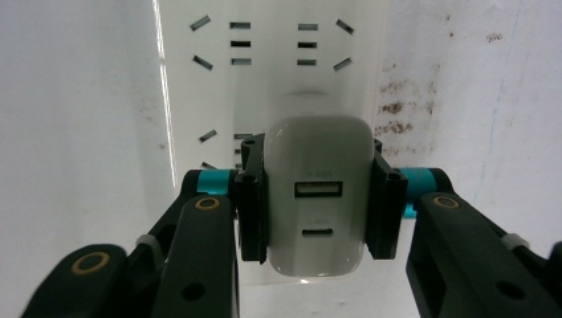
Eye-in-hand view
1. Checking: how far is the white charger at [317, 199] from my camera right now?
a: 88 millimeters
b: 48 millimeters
a
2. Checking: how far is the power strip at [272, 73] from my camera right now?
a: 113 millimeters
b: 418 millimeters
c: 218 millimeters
a
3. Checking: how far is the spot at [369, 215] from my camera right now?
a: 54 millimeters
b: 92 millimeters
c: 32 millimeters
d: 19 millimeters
b
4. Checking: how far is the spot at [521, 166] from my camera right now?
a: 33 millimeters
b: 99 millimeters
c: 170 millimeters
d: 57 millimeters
c
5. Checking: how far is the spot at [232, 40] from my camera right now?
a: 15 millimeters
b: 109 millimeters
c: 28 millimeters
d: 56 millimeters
b
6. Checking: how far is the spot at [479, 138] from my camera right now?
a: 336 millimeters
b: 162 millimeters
b
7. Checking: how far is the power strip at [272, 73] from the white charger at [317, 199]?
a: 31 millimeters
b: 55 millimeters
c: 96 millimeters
b
